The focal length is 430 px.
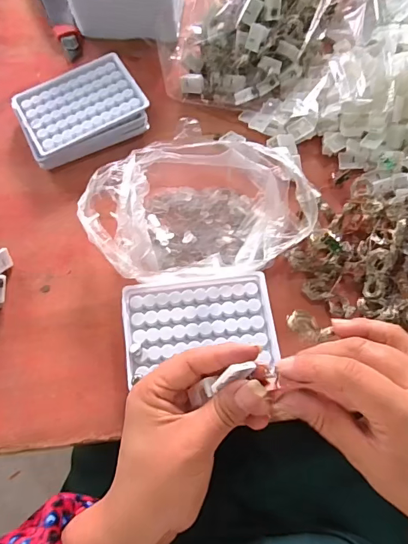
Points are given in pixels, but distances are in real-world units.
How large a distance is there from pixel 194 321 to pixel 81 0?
0.418 metres

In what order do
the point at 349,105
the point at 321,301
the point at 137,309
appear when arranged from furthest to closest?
the point at 349,105 > the point at 321,301 > the point at 137,309

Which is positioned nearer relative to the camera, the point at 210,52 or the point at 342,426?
the point at 342,426

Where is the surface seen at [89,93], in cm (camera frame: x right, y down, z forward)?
(-13.0, -20.4, 49.1)

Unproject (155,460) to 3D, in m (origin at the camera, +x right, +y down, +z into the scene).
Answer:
(-0.028, 0.109, 0.249)

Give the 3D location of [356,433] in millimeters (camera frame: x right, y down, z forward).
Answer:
(86, 91, 244)

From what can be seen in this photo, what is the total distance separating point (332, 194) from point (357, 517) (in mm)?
323

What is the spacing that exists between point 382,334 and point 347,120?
1.003 feet

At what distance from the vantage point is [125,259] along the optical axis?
1.263 feet

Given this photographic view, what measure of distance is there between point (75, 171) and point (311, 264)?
11.01 inches

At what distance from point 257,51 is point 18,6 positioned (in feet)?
1.143

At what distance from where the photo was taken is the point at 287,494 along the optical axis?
43.5 cm

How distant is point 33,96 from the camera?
48.6 cm

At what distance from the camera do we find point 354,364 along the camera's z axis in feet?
0.762

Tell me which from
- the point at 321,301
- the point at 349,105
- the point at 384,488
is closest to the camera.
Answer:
the point at 384,488

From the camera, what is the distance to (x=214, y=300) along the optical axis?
38.8 centimetres

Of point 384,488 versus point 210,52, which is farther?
point 210,52

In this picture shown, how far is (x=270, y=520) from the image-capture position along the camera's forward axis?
43.0 cm

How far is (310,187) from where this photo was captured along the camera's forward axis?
41.2 centimetres

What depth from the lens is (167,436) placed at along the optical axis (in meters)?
0.257

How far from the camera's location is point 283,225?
16.35 inches

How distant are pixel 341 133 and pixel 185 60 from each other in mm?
212

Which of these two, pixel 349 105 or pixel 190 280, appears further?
pixel 349 105
